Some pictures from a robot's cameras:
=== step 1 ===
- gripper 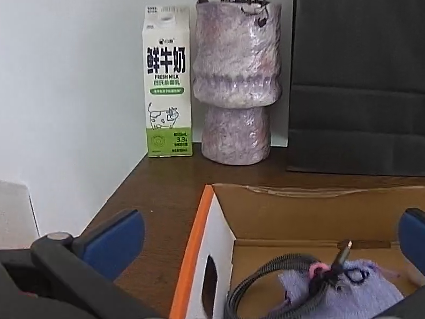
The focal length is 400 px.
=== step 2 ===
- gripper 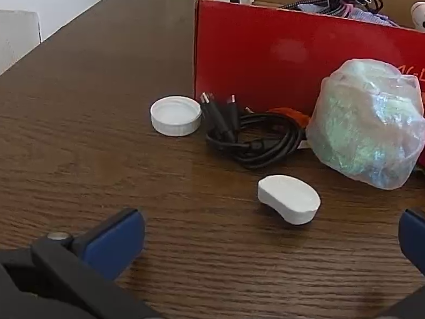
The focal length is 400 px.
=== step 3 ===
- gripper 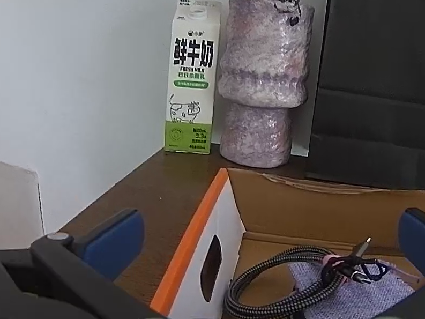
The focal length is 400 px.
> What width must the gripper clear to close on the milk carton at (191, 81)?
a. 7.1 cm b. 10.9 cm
a
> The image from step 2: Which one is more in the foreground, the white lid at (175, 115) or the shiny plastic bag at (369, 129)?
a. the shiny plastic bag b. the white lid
a
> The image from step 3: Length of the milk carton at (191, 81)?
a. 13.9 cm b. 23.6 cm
b
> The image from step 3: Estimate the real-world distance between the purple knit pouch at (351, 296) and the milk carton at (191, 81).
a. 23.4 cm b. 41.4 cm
b
